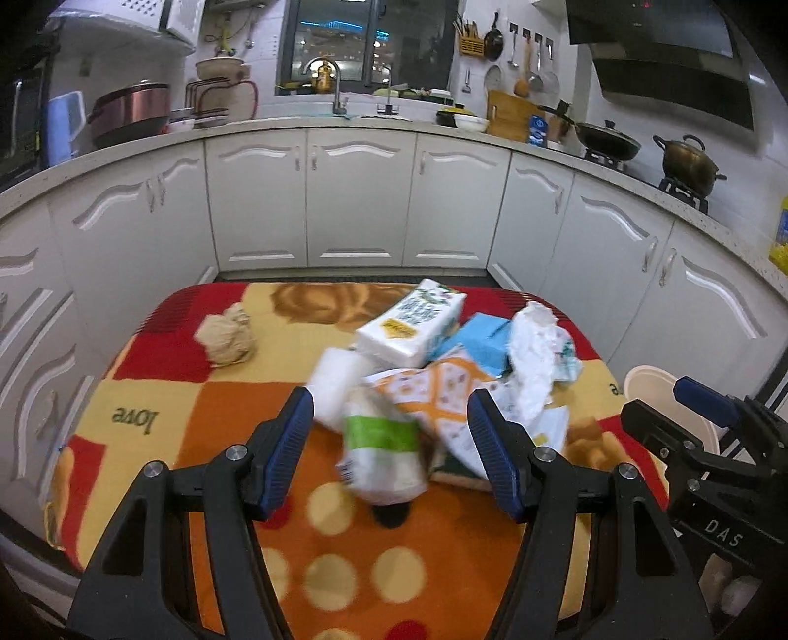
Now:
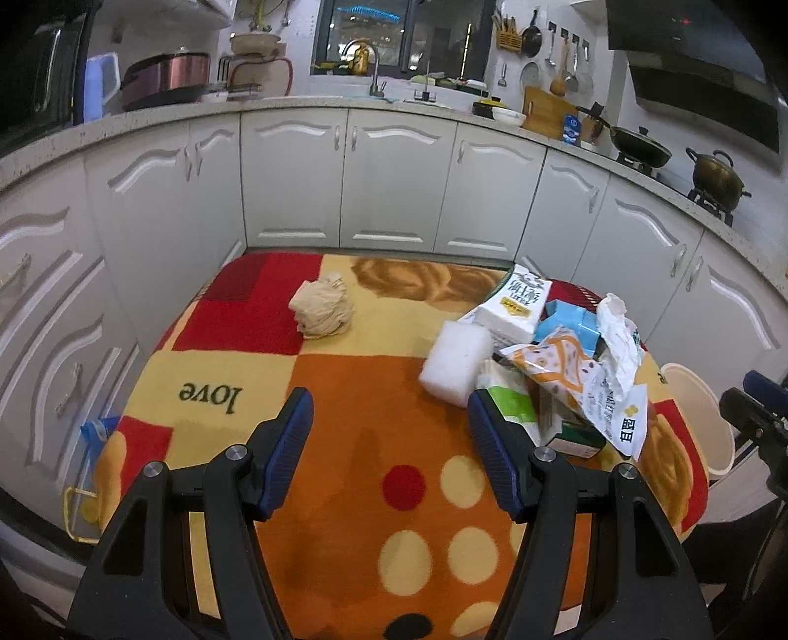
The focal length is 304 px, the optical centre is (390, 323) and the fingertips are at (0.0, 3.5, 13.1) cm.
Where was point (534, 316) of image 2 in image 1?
[421, 337]
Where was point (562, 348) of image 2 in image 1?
[439, 373]
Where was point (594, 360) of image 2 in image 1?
[499, 381]
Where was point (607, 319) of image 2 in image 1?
[520, 332]
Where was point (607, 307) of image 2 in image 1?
[525, 318]
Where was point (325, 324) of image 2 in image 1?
[226, 354]
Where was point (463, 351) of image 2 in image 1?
[330, 380]
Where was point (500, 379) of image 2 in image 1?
[367, 407]
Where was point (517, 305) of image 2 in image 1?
[402, 326]
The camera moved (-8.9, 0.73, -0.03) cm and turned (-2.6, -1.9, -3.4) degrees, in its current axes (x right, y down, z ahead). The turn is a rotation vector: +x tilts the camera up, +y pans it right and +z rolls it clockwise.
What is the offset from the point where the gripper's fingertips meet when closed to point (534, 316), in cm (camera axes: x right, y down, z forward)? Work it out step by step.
Same point in image 1: (421, 337)
Lens distortion: too large to triangulate
Depth ≈ 23.1 cm
Right of the camera ≈ 11.9 cm
Down from the camera ≈ -0.5 cm
Offset = (right, down, depth) - fingertips = (11.9, -0.5, 23.1) - (0.0, 3.5, 13.1) = (11.9, -4.0, 10.0) cm
Would closing now pinch that exact spot? no
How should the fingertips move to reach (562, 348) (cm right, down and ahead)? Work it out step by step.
Same point in image 1: (439, 373)
Lens distortion: too large to triangulate
Depth ≈ 19.5 cm
Right of the camera ≈ 12.6 cm
Down from the camera ≈ 1.9 cm
Offset = (right, down, depth) - fingertips = (12.6, 1.9, 19.5) - (0.0, 3.5, 13.1) = (12.6, -1.6, 6.4) cm
Would closing now pinch that exact spot? no
